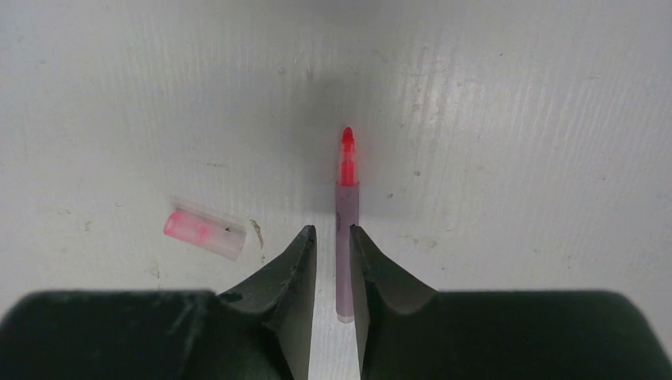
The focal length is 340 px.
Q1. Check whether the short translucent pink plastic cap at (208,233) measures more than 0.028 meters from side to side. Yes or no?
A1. No.

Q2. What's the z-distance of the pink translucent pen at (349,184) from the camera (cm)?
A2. 15.9 centimeters.

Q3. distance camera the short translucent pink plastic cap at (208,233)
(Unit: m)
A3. 0.170 meters.

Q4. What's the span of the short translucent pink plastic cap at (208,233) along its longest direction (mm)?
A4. 39 millimeters.

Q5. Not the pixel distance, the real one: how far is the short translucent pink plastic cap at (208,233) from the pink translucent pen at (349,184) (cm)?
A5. 7.4 centimeters.

